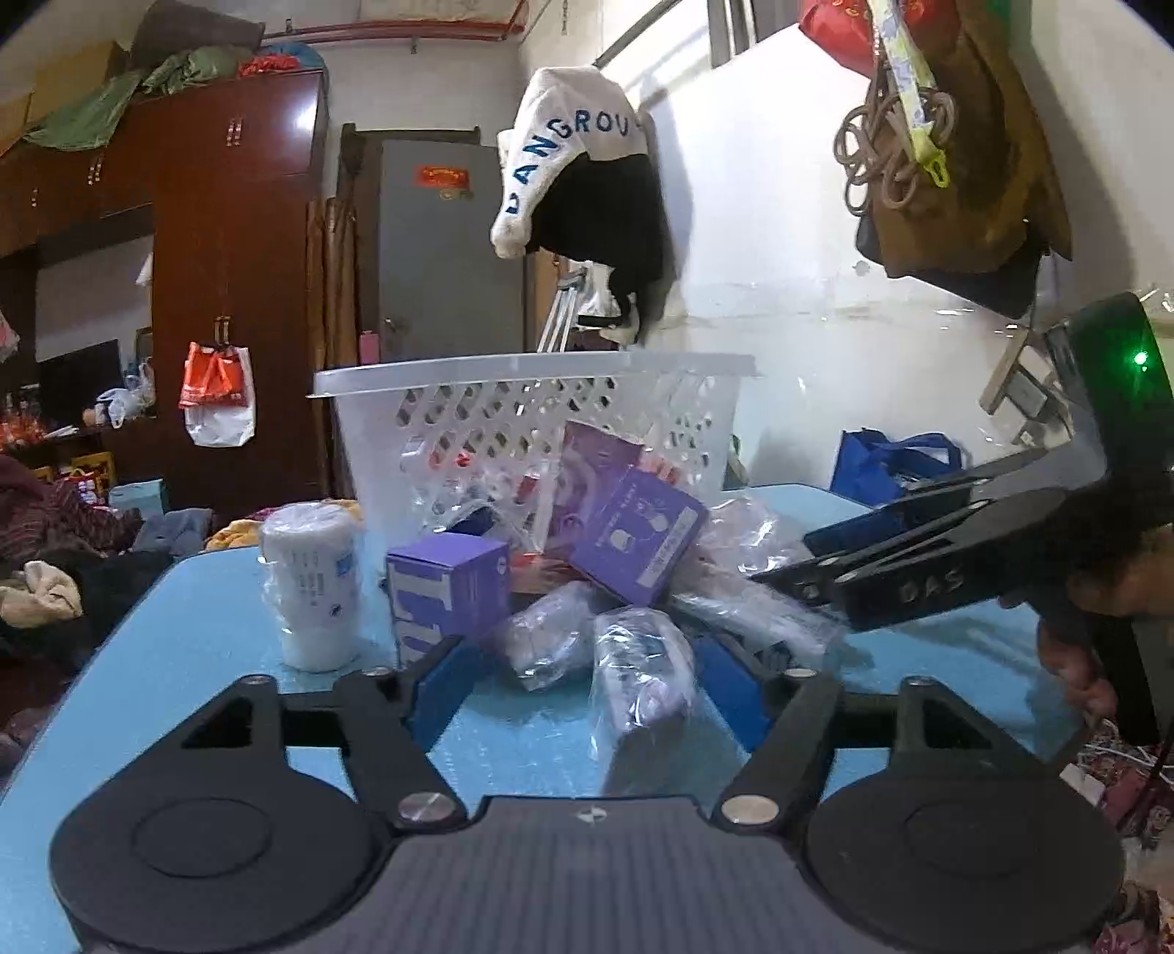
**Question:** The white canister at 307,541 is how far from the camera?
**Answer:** 20.0cm

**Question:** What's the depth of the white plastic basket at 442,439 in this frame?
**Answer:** 29.4cm

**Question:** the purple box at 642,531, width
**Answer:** 4.0cm

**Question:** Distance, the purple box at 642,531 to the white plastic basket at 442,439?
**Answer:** 13.3cm

